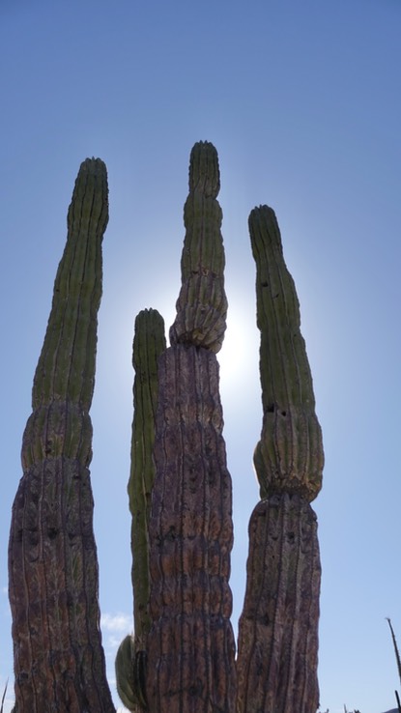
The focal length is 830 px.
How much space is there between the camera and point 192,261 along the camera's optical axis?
7.23m

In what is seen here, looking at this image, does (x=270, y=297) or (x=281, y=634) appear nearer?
(x=281, y=634)

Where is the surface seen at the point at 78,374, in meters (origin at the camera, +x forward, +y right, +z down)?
(6.61, -0.97, 0.14)

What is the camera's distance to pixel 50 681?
17.8 feet

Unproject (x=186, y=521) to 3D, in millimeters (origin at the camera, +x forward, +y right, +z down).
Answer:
(5852, -96, 1167)

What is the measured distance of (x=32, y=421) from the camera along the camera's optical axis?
20.9ft

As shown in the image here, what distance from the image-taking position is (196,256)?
7262 mm

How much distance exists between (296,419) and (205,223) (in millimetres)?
2126

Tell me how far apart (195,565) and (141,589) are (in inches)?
59.0

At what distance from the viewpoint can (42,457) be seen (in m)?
6.16

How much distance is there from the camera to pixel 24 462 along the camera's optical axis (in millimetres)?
6281

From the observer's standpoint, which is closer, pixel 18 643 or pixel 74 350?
pixel 18 643

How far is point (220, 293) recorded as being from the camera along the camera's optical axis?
713cm

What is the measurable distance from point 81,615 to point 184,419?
5.23 ft

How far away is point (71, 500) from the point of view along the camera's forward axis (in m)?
6.07

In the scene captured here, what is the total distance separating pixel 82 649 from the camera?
5.60 meters

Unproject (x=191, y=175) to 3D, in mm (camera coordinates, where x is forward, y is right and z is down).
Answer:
(8133, -86, -1784)

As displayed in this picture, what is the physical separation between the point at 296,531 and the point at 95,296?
105 inches

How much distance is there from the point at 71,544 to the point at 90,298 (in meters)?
2.22

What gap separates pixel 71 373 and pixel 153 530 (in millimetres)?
1457

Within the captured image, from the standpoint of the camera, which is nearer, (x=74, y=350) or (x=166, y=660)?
(x=166, y=660)
